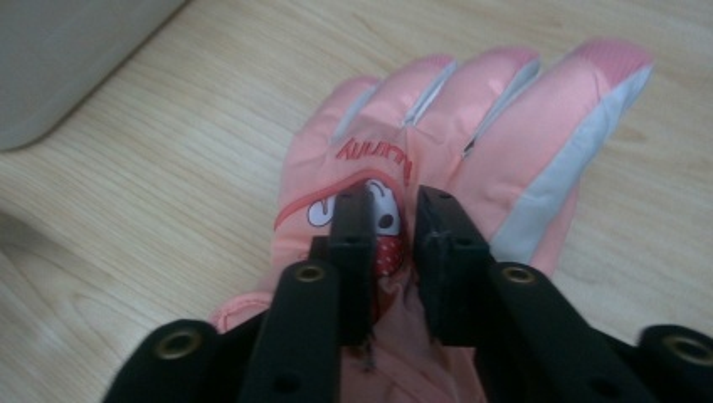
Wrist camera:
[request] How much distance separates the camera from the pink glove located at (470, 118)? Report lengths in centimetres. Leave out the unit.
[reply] 11.9
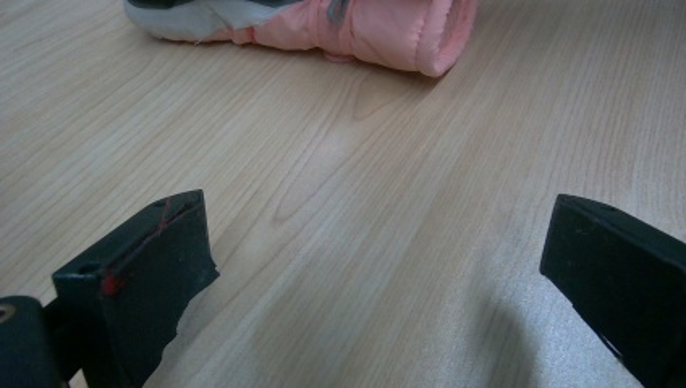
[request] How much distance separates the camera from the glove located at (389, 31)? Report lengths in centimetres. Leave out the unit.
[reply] 15.0
